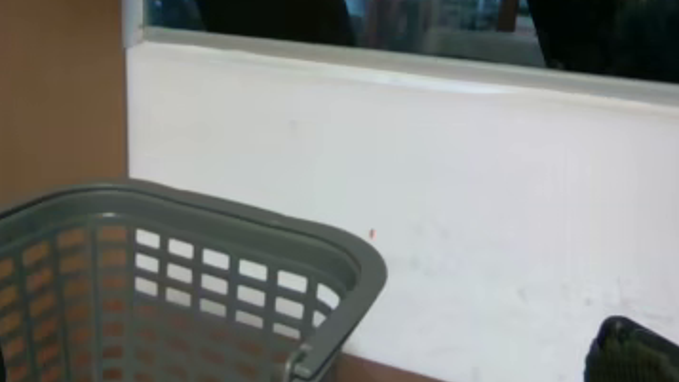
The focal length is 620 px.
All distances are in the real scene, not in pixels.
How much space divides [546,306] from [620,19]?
0.31 meters

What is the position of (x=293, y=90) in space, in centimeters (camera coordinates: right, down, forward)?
(-5.5, -11.8, 71.4)

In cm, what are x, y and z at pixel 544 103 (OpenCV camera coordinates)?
(20.5, -8.9, 63.4)

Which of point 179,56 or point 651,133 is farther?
point 179,56

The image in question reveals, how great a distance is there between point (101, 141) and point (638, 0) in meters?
0.62

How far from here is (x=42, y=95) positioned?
2.096ft

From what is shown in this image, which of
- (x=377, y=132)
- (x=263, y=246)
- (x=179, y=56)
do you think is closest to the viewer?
(x=263, y=246)

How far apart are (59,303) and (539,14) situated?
53.8 cm

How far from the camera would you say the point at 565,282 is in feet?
2.24

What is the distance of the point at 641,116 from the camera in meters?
0.61

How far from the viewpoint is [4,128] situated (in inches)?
23.62

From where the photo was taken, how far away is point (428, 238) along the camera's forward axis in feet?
2.35

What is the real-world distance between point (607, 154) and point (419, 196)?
19.6 cm

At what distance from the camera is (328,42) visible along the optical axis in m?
0.72

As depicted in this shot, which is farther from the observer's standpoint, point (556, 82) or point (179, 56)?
point (179, 56)

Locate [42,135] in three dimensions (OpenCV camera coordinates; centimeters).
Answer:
(-32.6, -6.0, 65.0)

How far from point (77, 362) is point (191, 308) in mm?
117

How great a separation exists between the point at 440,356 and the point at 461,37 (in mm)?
371

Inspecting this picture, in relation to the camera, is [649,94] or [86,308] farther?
[649,94]

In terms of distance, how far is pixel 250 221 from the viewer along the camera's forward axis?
0.49 m

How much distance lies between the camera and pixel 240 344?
521 mm

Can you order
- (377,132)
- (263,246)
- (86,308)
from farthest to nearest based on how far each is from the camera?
(377,132) > (86,308) > (263,246)

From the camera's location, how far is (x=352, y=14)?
70.3cm
